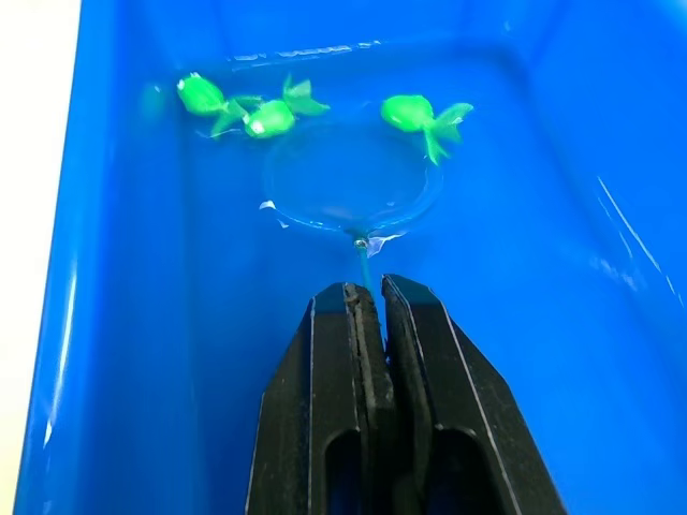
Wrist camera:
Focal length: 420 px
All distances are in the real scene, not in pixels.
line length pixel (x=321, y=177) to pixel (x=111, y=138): 85 millimetres
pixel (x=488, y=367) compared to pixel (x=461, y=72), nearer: pixel (x=488, y=367)
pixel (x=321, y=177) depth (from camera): 175 millimetres
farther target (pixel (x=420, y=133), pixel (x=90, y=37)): pixel (x=420, y=133)
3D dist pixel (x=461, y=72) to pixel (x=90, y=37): 164 millimetres
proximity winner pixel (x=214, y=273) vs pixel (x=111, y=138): pixel (x=111, y=138)
